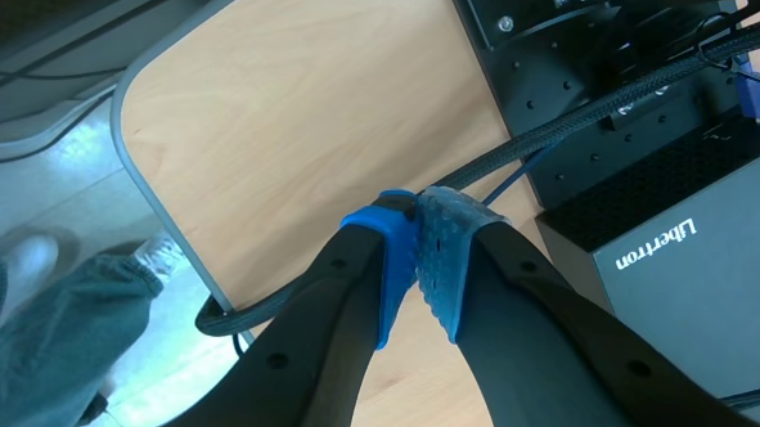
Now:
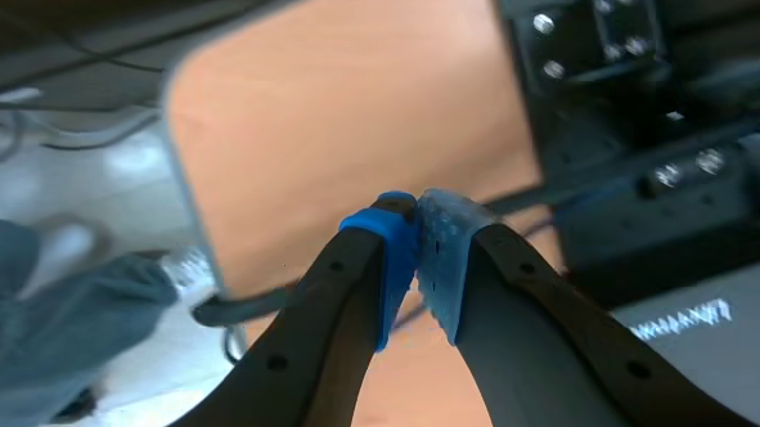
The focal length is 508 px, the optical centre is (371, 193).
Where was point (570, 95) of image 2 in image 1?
[524, 44]
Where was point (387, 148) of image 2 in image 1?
[355, 131]
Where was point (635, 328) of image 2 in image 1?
[618, 260]
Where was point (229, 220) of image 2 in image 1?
[213, 234]
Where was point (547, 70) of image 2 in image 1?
[500, 25]
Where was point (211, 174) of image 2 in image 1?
[184, 193]
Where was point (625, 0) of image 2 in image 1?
out of view
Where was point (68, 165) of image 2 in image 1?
[10, 178]
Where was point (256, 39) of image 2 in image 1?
[197, 46]
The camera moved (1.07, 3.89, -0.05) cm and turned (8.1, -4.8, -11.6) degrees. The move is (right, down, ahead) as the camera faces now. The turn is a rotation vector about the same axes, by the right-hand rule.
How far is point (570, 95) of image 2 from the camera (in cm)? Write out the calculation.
Match in image 1: (524, 44)
Lens distortion: small
Corrected for the turn = (524, 44) rotated by (-8.1, 4.8, 11.6) degrees = (587, 153)
Shift in y = 153 − 95 = 58 px
Pixels from centre = 153 − 193 = -40 px
Depth = (focal length × move down − pixels from centre × move ahead) / shift = (508 × 3.89 − (-40) × (-0.05)) / 58 = (1976.12 − 2) / 58 = 1974.12 / 58 = 34.0 cm
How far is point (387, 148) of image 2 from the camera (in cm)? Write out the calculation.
Match in image 1: (355, 131)
Lens distortion: small
Corrected for the turn = (355, 131) rotated by (-8.1, 4.8, 11.6) degrees = (403, 205)
Shift in y = 205 − 148 = 57 px
Pixels from centre = 205 − 193 = 12 px
Depth = (focal length × move down − pixels from centre × move ahead) / shift = (508 × 3.89 − 12 × (-0.05)) / 57 = (1976.12 − (-0.6)) / 57 = 1976.72 / 57 = 34.7 cm
